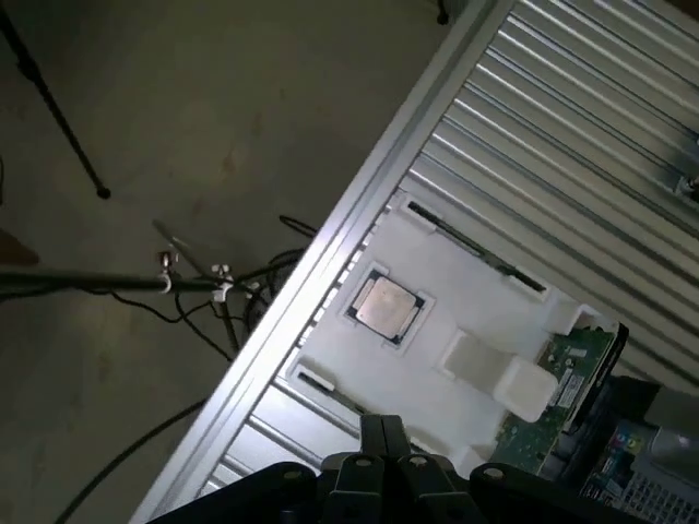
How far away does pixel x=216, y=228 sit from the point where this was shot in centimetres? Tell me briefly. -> I'd say 123 centimeters.
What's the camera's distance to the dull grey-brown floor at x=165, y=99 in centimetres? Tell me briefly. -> Roughly 127 centimeters.
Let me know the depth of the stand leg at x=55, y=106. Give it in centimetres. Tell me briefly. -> Depth: 91 centimeters.
